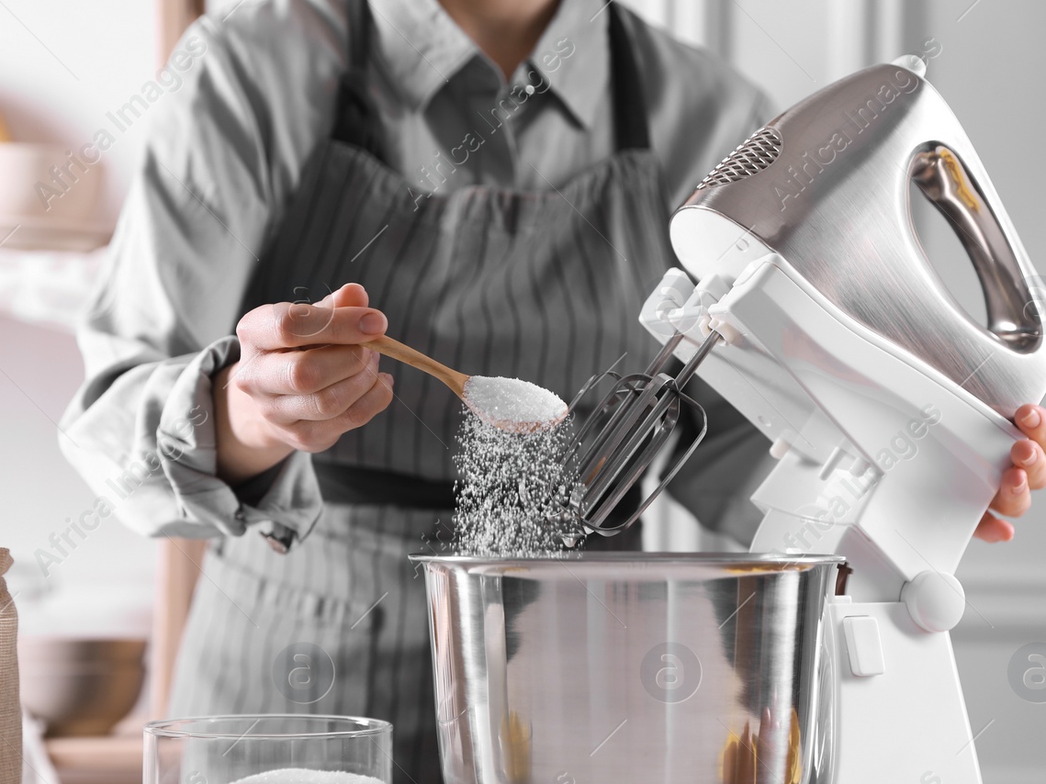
What is the true 3D distance from the stainless steel mixing bowl @ (627,688) to the stand mixer @ (778,633) (inches)? A rough figure will do.
Roughly 3 inches.

What distance is there between the surface at (522,694) and the surface at (544,605) (inches)? A rough figure will do.
Roughly 2 inches.

Give me the direct distance from the surface at (840,253) to the surface at (879,228). (Unit: inches) A rough figure will do.
Roughly 1 inch.

Quick sanity check: the stainless steel mixing bowl @ (627,688) more than 60 inches out from the camera? Write 1 for yes and 0 for no.
0

Estimate the camera's range to the stand mixer. (Unit: inches) A rough figure will do.
Roughly 34 inches.

How far away from the viewer does the surface at (879,228) sit (inches)? A rough figure will do.
Roughly 37 inches.

depth of the surface at (522,694)
(Unit: inches) A rough figure will do.
Roughly 34 inches.

What is the depth value of the surface at (840,253) (inches)? A rough figure will do.
Roughly 36 inches.

